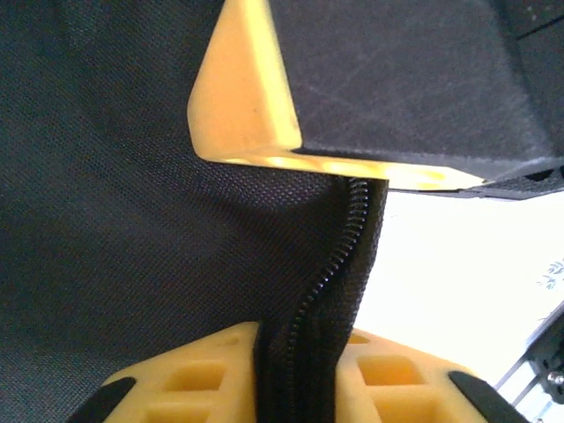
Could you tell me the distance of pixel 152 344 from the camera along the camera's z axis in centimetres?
10.5

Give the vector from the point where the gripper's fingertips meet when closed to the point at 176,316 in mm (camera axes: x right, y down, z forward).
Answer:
(-35, -3, 10)

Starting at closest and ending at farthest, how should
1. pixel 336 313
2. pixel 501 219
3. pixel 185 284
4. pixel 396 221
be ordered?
pixel 336 313 < pixel 185 284 < pixel 396 221 < pixel 501 219

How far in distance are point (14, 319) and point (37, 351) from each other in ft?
0.043

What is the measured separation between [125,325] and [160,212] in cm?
3.7

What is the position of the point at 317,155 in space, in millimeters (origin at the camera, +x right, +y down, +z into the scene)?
(5, -9, 55)

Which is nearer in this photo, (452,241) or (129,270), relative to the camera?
(129,270)

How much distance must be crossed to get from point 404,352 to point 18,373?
0.117m

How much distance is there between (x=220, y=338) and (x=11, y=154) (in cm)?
9.5

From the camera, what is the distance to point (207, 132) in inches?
3.09

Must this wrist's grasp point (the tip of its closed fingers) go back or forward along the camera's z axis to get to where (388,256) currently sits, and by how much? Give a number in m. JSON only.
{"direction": "forward", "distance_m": 0.230}

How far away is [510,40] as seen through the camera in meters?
0.047

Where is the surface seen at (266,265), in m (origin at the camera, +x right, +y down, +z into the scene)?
(-0.005, 0.015, 0.094)

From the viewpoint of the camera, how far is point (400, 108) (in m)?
0.050

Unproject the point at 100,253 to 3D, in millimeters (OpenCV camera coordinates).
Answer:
(-59, 13, 110)

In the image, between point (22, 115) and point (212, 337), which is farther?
point (22, 115)

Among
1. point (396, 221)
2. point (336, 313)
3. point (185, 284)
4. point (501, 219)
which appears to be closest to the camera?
point (336, 313)

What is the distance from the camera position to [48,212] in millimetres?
112

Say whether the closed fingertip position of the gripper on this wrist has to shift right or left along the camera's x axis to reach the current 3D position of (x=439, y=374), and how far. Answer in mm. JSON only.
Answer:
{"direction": "right", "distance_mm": 27}

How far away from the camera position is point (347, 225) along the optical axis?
0.252ft

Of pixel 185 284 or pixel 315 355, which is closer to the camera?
pixel 315 355

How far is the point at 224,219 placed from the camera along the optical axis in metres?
0.099

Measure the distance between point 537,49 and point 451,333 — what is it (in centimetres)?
35.4

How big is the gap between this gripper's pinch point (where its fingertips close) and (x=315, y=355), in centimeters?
2.5

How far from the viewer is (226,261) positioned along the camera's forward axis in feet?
0.326

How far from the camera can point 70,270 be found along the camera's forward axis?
0.367 feet

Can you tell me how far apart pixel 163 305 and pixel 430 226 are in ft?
0.979
